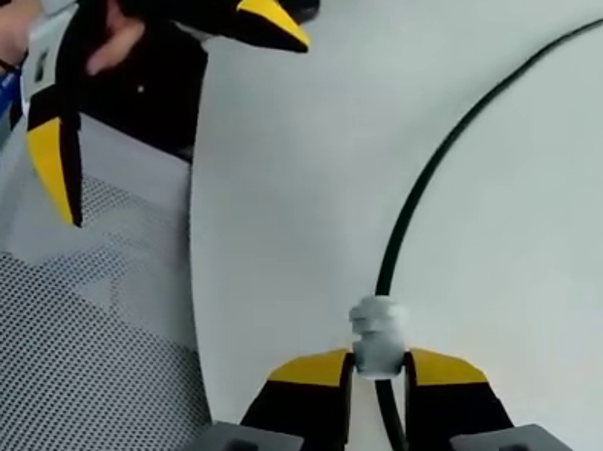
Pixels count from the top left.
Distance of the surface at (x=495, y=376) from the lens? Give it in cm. 11.8 centimeters.
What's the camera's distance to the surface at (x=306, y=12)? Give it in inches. 12.7 inches.
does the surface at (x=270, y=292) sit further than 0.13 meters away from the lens Yes.
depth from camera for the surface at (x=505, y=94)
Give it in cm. 18.0 centimeters.
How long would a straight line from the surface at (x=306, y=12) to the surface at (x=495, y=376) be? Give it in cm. 39.1 centimeters.
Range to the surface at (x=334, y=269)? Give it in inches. 7.0 inches.
